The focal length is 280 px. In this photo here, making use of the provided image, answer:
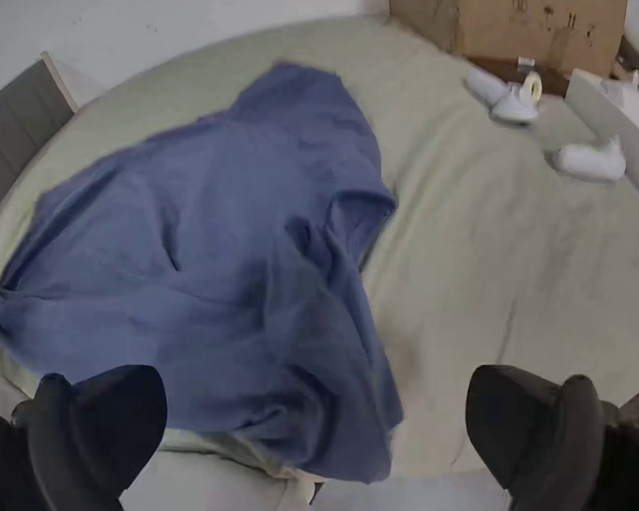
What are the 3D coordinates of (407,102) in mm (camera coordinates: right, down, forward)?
(118, -202, 320)

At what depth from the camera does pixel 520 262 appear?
186mm

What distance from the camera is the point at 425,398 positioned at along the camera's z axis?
0.15 meters

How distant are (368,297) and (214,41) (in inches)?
42.62

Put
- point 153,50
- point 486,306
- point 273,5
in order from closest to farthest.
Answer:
point 486,306 < point 273,5 < point 153,50

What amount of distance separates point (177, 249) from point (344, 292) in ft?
0.48

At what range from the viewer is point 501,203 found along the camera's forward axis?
8.61 inches

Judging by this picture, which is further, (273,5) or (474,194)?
(273,5)

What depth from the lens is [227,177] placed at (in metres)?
0.26

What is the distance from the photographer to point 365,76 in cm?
37.6

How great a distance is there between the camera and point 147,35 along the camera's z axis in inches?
29.13

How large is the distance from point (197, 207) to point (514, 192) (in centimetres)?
30.6

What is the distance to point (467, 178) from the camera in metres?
0.24

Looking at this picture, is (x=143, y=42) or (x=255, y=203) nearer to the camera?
(x=255, y=203)

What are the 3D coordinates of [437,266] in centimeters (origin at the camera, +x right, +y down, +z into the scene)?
(8.8, 0.9, 19.6)

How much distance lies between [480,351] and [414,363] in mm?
47

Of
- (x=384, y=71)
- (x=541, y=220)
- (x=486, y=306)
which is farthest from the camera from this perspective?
(x=384, y=71)

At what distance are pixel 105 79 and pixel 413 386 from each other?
1537 mm

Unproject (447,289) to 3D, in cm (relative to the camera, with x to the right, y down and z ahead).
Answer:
(9.2, 2.5, 18.5)

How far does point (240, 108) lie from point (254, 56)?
314mm

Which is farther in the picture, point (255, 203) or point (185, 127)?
point (185, 127)

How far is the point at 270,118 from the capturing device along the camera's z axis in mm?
313

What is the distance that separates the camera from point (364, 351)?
0.510 feet
